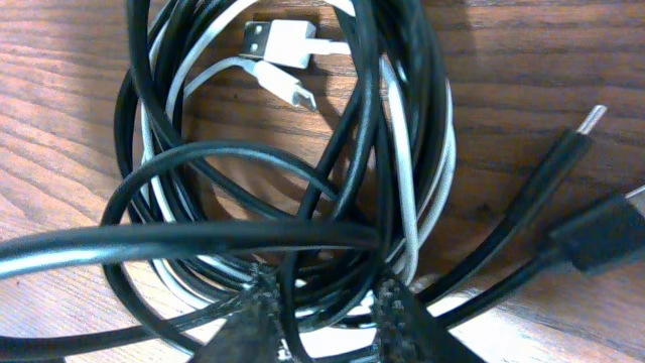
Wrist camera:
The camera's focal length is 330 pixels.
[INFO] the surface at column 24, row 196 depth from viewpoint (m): 0.19
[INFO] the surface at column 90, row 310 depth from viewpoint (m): 0.18
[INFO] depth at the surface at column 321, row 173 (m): 0.09
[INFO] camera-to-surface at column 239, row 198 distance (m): 0.11
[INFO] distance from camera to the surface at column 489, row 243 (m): 0.09
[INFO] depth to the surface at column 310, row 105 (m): 0.11
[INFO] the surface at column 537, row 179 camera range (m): 0.08
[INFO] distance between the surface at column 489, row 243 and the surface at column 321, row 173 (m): 0.05
